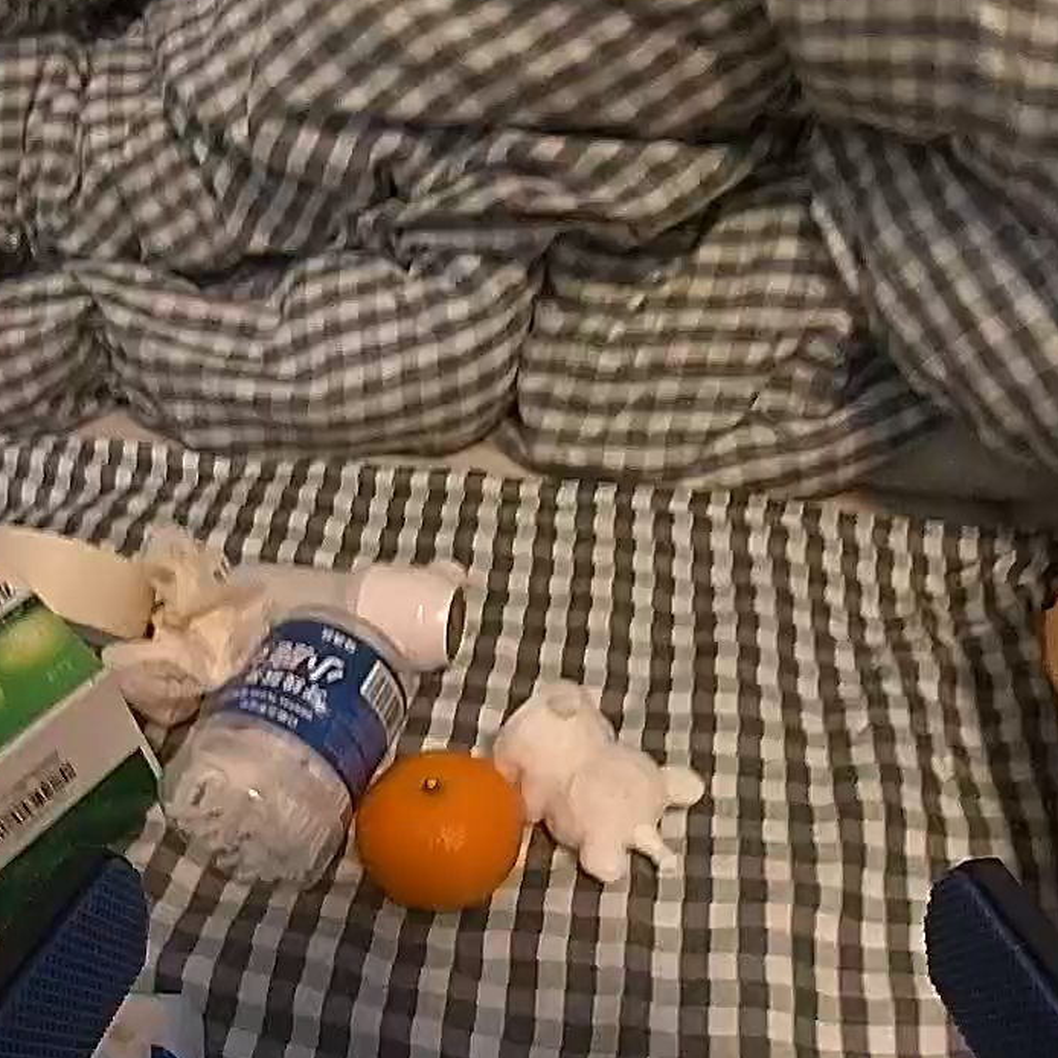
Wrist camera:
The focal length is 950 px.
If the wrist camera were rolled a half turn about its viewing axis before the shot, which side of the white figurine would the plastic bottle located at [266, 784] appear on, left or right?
right
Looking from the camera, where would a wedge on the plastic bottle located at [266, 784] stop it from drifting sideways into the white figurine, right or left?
right
